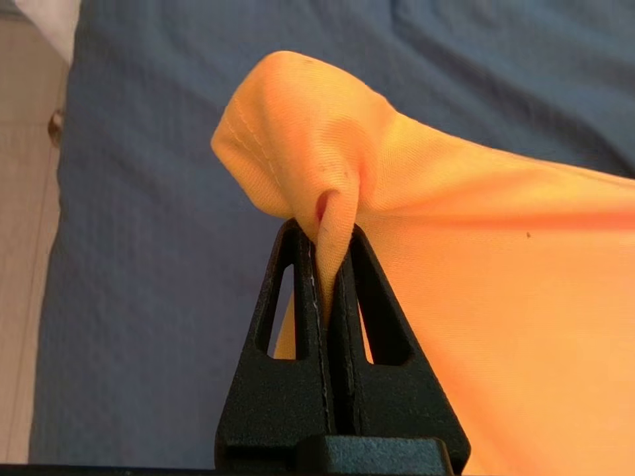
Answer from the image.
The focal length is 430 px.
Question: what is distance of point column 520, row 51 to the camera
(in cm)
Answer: 26.0

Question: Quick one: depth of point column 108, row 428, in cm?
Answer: 18.6

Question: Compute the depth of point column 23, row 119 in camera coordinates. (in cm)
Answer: 86.9

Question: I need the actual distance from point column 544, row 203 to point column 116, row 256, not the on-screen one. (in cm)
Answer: 20.9

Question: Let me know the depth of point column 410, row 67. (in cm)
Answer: 24.9

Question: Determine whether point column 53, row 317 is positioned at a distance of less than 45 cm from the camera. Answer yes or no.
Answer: Yes

